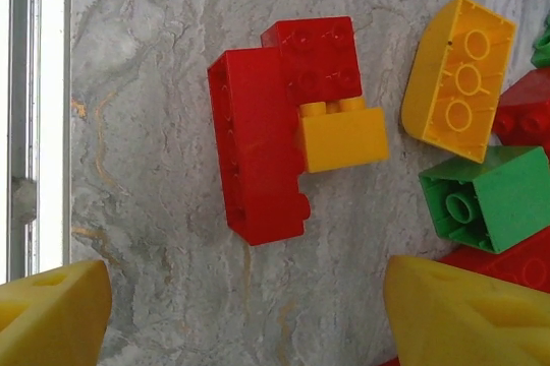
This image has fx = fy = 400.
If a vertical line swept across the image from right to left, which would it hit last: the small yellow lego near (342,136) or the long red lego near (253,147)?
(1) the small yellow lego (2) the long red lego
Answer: (2)
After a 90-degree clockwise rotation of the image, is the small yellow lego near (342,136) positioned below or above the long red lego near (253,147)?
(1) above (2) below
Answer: (2)
